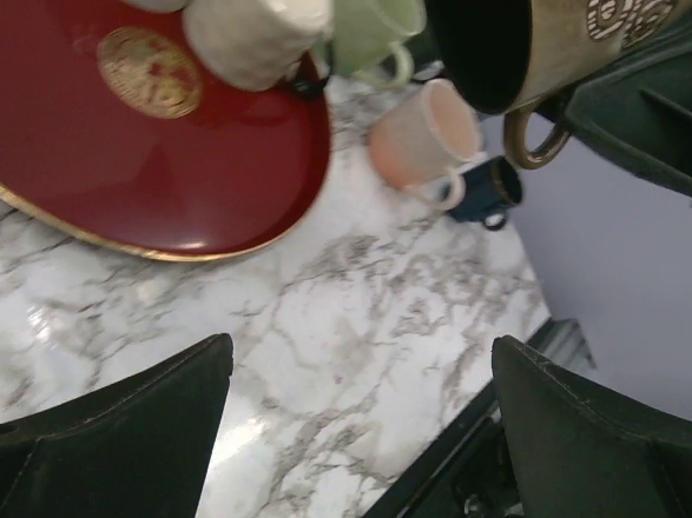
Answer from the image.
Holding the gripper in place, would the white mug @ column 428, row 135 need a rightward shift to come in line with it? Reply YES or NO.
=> NO
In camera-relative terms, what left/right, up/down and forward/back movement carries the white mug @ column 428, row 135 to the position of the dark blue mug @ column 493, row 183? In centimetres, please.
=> right 8.2cm / down 2.5cm / forward 8.5cm
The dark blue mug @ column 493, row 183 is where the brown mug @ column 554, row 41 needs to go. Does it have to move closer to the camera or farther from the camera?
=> farther
